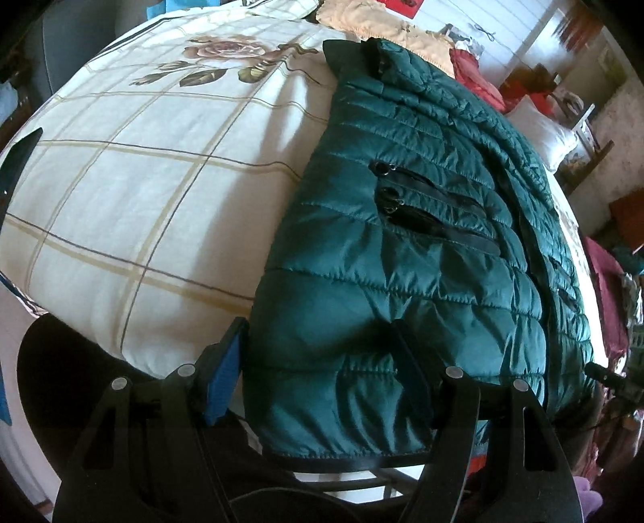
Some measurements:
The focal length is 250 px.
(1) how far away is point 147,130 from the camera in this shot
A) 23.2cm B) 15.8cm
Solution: B)
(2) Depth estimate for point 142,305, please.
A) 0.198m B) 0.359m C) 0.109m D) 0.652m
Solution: C)
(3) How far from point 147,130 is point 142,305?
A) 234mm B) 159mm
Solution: B)
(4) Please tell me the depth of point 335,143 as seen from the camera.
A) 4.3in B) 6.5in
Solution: B)
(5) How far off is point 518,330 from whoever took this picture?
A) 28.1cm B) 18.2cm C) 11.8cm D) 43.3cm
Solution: C)
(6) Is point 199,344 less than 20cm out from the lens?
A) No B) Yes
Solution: B)
